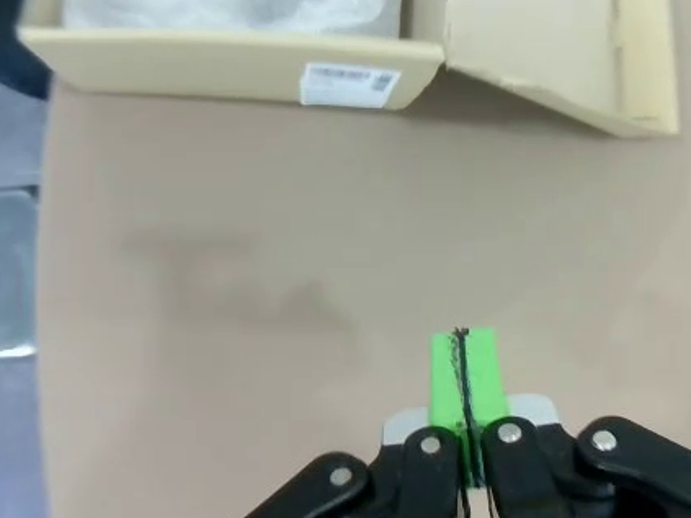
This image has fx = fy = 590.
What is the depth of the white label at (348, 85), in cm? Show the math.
True size ≈ 5.0 cm
Edges: (301, 83), (392, 88)
Size in the image = √((392 - 301)² + (88 - 83)²) = 91 px
Depth = focal length · true size / size in the image = 590 · 5.0 / 91 = 32.4 cm
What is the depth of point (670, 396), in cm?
42.6
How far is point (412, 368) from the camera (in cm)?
38.9
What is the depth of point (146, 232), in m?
0.363
